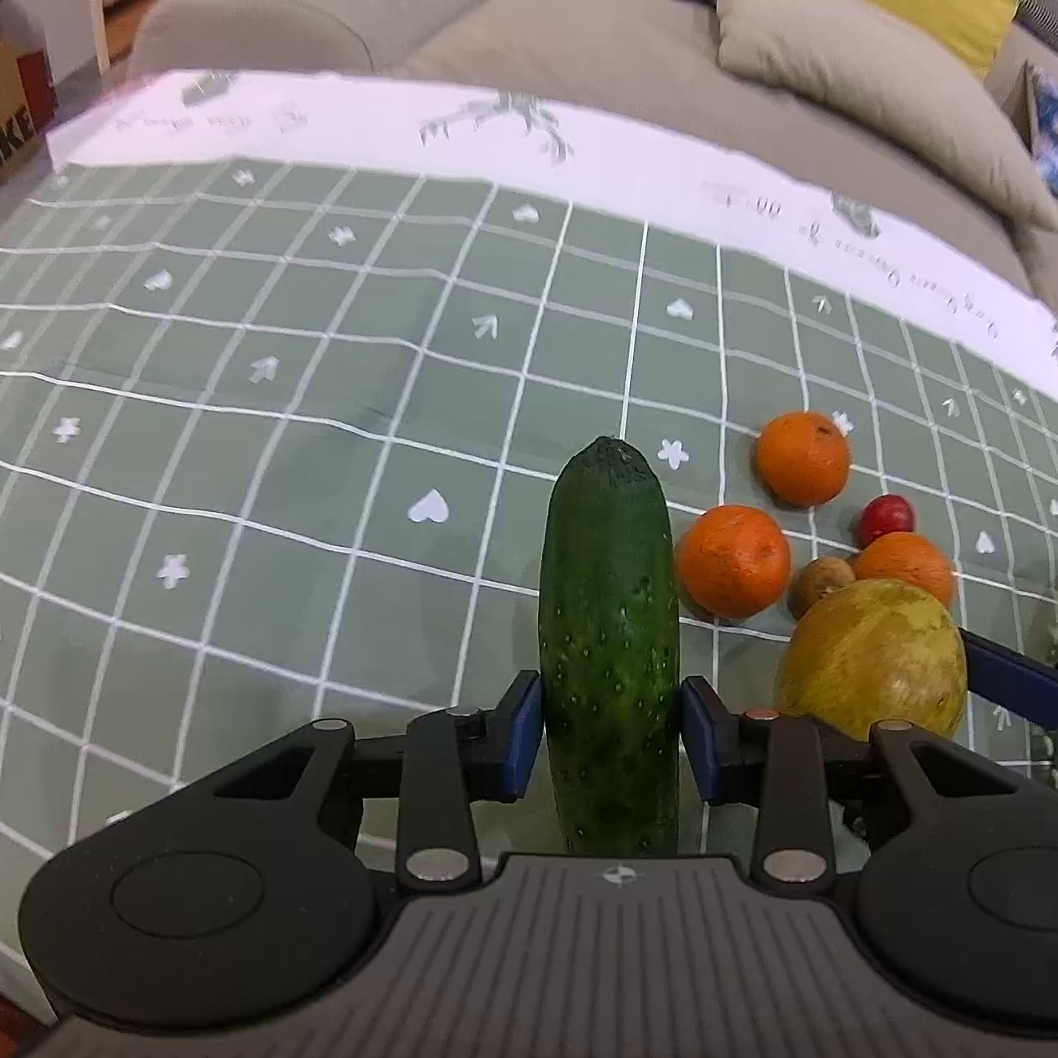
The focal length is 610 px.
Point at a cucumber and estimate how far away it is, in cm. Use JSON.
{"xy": [608, 601], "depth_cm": 12.8}
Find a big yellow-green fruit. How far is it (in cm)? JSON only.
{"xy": [875, 652], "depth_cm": 15.3}
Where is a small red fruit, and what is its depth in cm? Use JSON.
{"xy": [889, 512], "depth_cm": 25.9}
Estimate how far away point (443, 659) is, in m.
0.206
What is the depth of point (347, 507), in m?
0.217
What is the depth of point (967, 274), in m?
0.450
